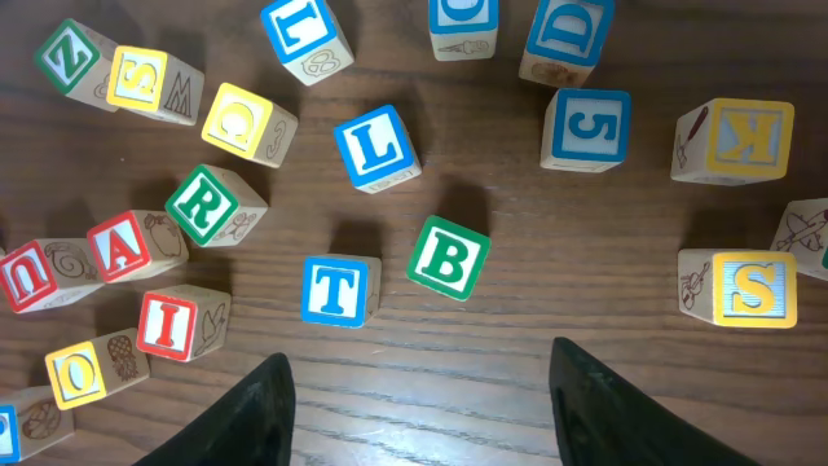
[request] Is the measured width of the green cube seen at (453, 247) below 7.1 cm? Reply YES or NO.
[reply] YES.
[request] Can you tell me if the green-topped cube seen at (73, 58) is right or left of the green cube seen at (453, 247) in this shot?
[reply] Left.
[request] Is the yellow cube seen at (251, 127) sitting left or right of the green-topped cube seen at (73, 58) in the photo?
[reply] Right.
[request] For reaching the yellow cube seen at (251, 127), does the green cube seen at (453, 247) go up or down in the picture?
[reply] Up.
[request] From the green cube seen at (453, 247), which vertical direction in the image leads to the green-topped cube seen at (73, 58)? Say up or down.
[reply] Up.
